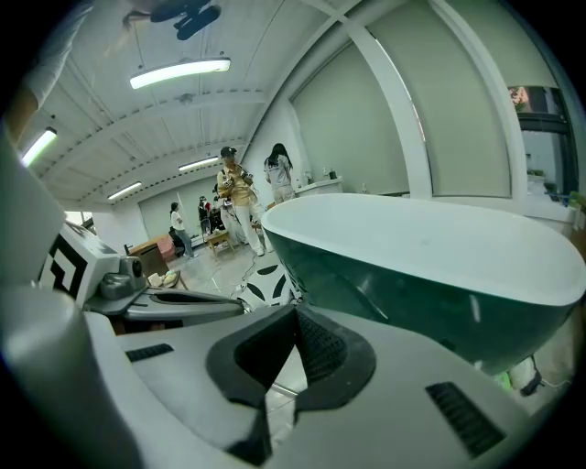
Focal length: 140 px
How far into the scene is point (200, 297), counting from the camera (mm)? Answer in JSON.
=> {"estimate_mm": 123}
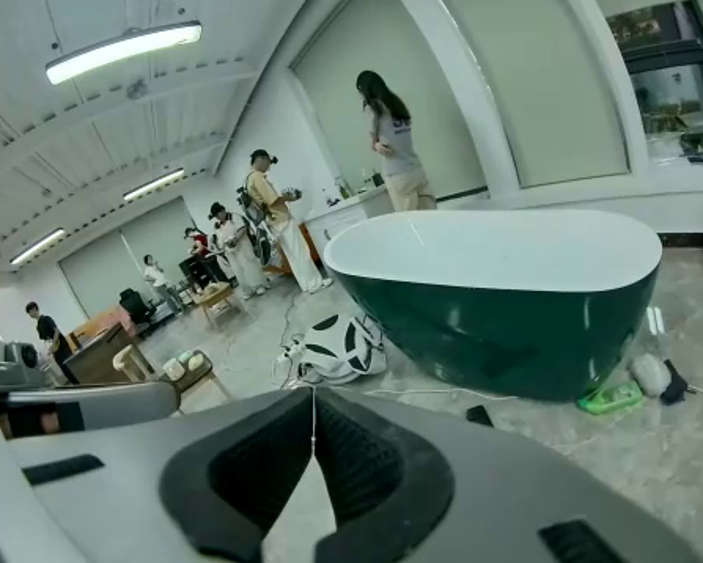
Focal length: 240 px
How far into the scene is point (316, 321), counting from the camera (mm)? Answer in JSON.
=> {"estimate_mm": 1995}
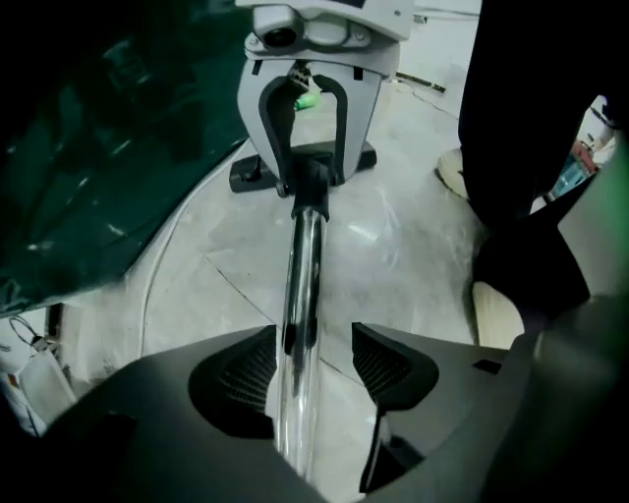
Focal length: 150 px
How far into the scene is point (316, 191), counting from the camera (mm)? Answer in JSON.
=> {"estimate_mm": 143}
